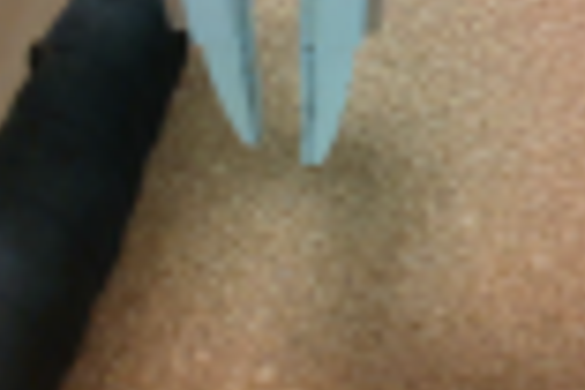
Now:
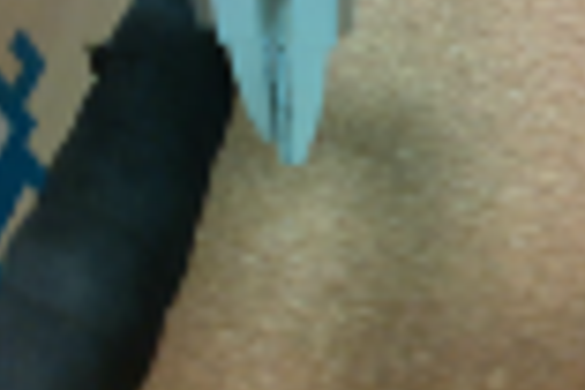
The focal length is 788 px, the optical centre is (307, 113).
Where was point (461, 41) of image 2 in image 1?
[284, 66]
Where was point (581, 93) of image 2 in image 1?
[382, 112]
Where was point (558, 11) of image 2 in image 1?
[374, 39]
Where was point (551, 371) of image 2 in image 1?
[316, 364]
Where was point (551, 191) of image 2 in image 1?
[342, 201]
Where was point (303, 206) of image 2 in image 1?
hidden
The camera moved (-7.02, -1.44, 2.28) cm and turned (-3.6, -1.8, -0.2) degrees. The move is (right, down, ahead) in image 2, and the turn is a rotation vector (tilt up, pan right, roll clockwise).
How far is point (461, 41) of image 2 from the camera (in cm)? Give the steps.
Match in image 1: (284, 66)
Lens distortion: small
Corrected for the turn = (284, 66) rotated by (3.6, 1.8, 0.2) degrees = (309, 16)
Shift in x = 309 − 461 = -152 px
Pixels from centre = 309 − 307 = 2 px
Depth = (focal length × move right − pixels from centre × move ahead) ÷ shift = (788 × (-7.02) − 2 × 2.28) ÷ (-152) = (-5531.76 − 4.56) ÷ (-152) = -5536.32 ÷ (-152) = 36.4 cm
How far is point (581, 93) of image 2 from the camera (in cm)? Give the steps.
Match in image 1: (382, 112)
Lens distortion: small
Corrected for the turn = (382, 112) rotated by (3.6, 1.8, 0.2) degrees = (407, 63)
Shift in x = 407 − 581 = -174 px
Pixels from centre = 407 − 307 = 100 px
Depth = (focal length × move right − pixels from centre × move ahead) ÷ shift = (788 × (-7.02) − 100 × 2.28) ÷ (-174) = (-5531.76 − 228) ÷ (-174) = -5759.76 ÷ (-174) = 33.1 cm
